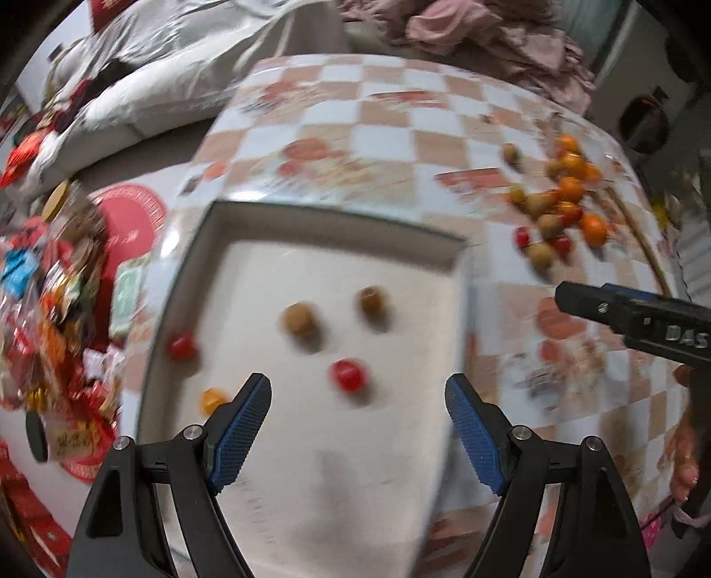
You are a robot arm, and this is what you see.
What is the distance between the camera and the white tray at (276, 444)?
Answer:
16.6 cm
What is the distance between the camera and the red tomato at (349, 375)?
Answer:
16.7 cm
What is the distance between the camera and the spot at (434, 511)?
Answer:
15.8 cm
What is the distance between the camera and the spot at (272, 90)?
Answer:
30.0 cm
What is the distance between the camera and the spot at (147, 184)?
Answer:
93.4 cm
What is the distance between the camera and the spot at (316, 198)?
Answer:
23.6 cm
